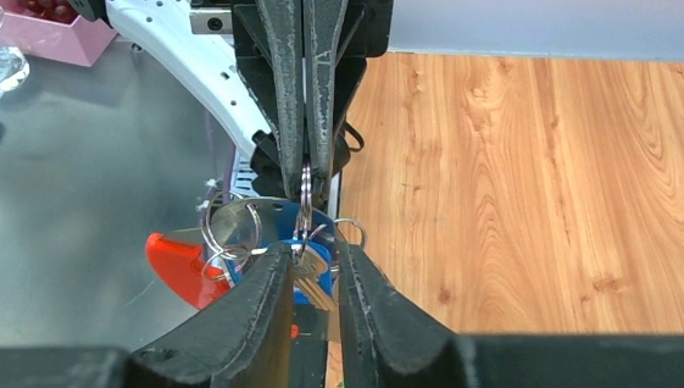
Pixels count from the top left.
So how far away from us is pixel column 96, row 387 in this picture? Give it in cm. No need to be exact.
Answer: 3
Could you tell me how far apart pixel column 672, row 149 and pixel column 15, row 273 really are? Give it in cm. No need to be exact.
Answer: 77
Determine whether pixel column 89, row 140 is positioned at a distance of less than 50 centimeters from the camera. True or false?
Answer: False
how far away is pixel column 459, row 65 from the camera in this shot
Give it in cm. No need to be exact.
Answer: 71
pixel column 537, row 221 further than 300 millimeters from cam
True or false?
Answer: True
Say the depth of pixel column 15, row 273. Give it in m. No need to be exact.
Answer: 0.55
